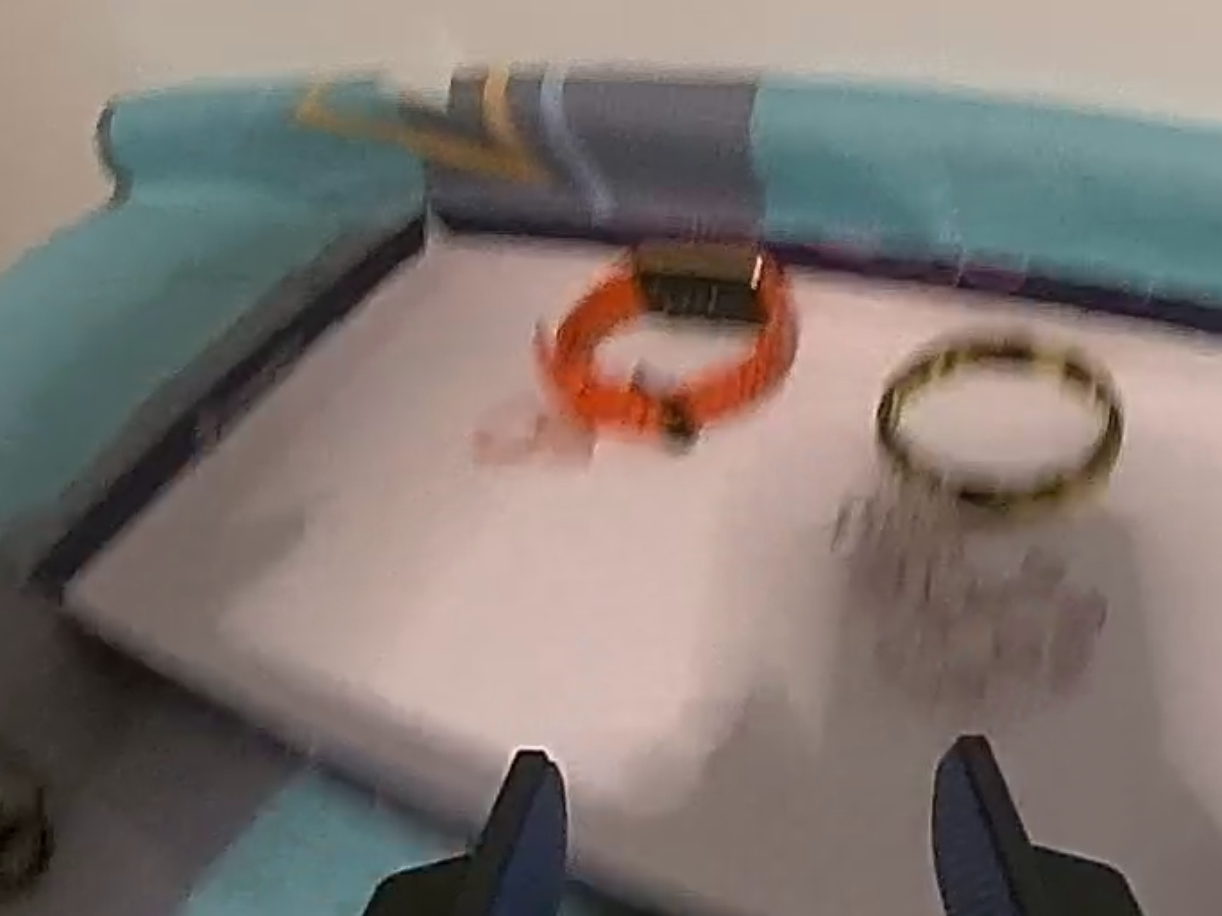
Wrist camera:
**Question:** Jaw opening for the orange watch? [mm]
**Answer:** 71 mm

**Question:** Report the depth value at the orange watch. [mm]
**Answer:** 315 mm

